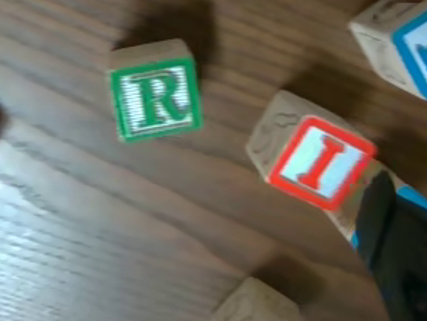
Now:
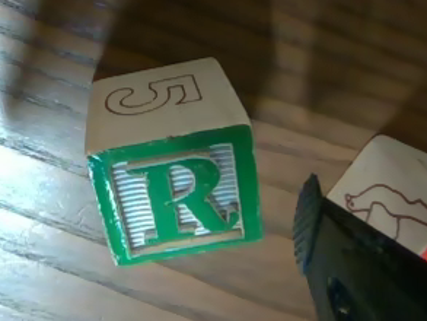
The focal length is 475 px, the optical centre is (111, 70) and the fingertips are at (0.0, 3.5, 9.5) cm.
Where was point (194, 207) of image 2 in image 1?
[165, 105]
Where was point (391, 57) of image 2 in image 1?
[283, 41]
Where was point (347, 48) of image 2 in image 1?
[257, 35]
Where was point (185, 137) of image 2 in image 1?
[159, 63]
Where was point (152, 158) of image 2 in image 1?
[142, 74]
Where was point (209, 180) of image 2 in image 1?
[172, 89]
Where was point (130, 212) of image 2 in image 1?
[130, 105]
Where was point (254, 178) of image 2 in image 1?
[196, 90]
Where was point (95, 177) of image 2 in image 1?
[112, 85]
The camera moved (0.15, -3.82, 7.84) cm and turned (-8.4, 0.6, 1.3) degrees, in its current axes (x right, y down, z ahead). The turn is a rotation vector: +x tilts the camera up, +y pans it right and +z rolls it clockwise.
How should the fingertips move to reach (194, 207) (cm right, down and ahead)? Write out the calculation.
Same point in image 1: (165, 105)
Lens distortion: small
Without the rotation = (165, 105) rotated by (8.4, -0.6, -1.3) degrees = (160, 34)
Disparity in y = 34 - 207 = -173 px
Pixels from centre = 34 - 70 = -36 px
Depth = (focal length · move down - pixels from centre · move ahead) / disparity = (475 · (-3.82) - (-36) · 7.84) / (-173) = (-1814.5 - (-282.24)) / (-173) = -1532.26 / (-173) = 8.9 cm
Right of the camera = (x - centre x) · depth / focal length = (194 - 111) · 8.9 / 475 = 1.6 cm
Down from the camera = (y - centre y) · depth / focal length = (207 - 70) · 8.9 / 475 = 2.6 cm
Offset = (right, down, depth) - fingertips = (1.6, 2.6, 8.9) - (0.0, 3.5, 9.5) = (1.6, -0.9, -0.6) cm
Between the fingers? maybe
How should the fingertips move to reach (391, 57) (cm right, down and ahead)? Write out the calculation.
Same point in image 1: (283, 41)
Lens distortion: small
Without the rotation = (283, 41) rotated by (8.4, -0.6, -1.3) degrees = (279, -34)
Disparity in x = 279 - 391 = -112 px
Pixels from centre = 279 - 111 = 168 px
Depth = (focal length · move right - pixels from centre · move ahead) / disparity = (475 · 0.15 - 168 · 7.84) / (-112) = (71.25 - 1317.12) / (-112) = -1245.87 / (-112) = 11.1 cm
Right of the camera = (x - centre x) · depth / focal length = (391 - 111) · 11.1 / 475 = 6.5 cm
Down from the camera = (y - centre y) · depth / focal length = (57 - 70) · 11.1 / 475 = -0.3 cm
Offset = (right, down, depth) - fingertips = (6.5, -0.3, 11.1) - (0.0, 3.5, 9.5) = (6.5, -3.8, 1.6) cm
Between the fingers? no
